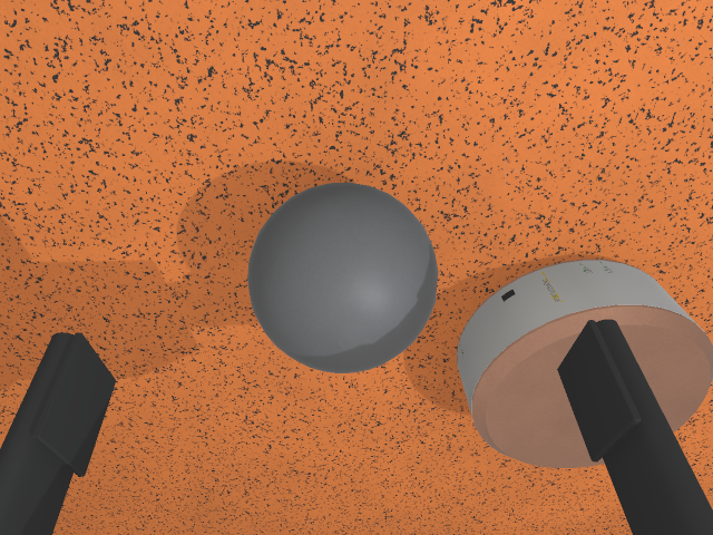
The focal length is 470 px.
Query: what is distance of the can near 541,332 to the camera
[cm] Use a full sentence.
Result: The estimated depth of the can near 541,332 from the camera is 15.5 centimetres.
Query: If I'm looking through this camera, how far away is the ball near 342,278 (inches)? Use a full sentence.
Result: The estimated depth of the ball near 342,278 from the camera is 4.5 inches.
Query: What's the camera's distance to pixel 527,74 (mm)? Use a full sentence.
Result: The estimated depth of pixel 527,74 from the camera is 140 millimetres.
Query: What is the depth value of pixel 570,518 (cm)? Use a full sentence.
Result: In this image, the depth of pixel 570,518 is roughly 28.5 centimetres.
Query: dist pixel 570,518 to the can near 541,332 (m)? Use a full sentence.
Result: The distance of pixel 570,518 from the can near 541,332 is about 0.195 metres.
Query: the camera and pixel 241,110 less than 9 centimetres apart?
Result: No.
